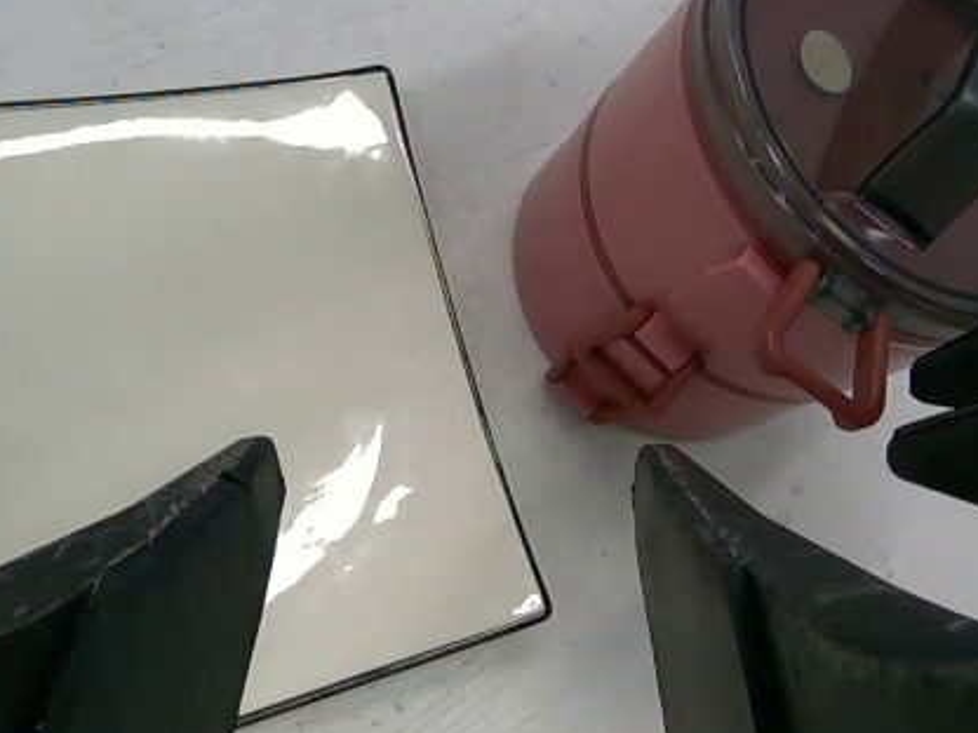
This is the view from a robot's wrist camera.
Figure out whether the glossy square plate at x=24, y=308 lies left or right of the hand.
left

Need depth of the glossy square plate from the camera. I need it in inches. No need to be exact. Just the number.
12

